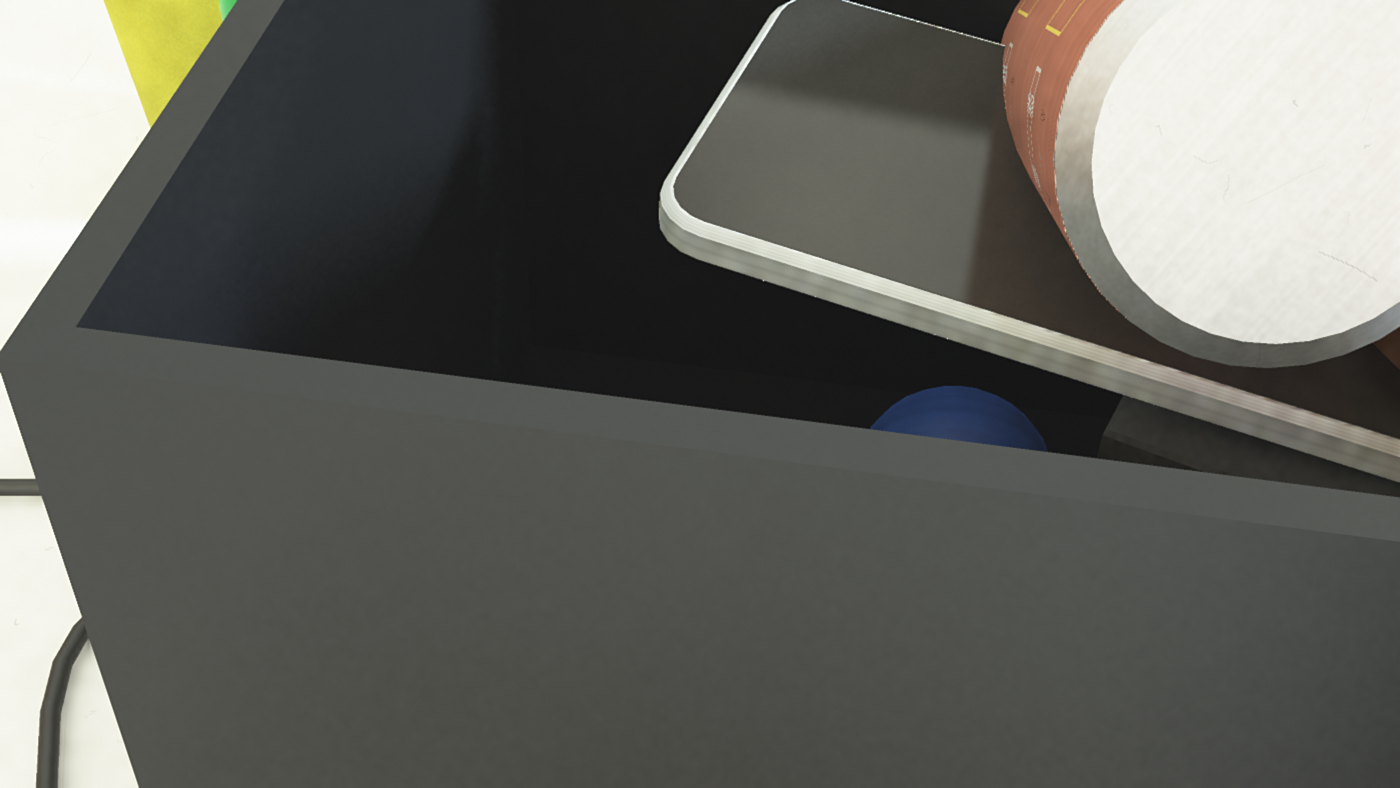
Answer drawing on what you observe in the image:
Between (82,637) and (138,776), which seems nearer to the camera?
(138,776)

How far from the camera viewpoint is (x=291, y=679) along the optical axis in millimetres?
210

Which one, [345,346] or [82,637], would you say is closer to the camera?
[345,346]

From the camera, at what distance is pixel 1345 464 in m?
0.264

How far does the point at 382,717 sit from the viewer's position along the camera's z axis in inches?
8.36

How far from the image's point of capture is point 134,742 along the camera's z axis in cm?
22.5

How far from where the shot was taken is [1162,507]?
6.64 inches

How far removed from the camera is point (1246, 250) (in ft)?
0.687

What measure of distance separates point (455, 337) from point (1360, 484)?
0.175 metres

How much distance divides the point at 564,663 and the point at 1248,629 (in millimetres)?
75

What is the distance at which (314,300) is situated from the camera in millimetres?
260

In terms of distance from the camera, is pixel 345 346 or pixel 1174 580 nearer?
pixel 1174 580

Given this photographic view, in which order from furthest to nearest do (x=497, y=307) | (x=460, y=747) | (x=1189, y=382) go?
(x=497, y=307), (x=1189, y=382), (x=460, y=747)

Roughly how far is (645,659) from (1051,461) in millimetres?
53

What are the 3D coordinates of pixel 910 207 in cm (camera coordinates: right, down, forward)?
(3.5, -3.1, 28.8)

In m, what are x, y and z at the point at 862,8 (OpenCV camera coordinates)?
(0.030, -0.072, 0.325)

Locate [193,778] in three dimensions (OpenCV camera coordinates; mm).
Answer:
(-66, 50, 228)

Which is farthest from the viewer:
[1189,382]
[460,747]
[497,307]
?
[497,307]

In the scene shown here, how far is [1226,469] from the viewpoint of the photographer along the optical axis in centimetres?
26.8

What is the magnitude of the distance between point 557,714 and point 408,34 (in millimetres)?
134

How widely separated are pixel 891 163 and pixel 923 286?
0.030 meters

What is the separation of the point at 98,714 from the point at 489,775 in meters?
0.166

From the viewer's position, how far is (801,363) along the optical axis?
1.389 feet
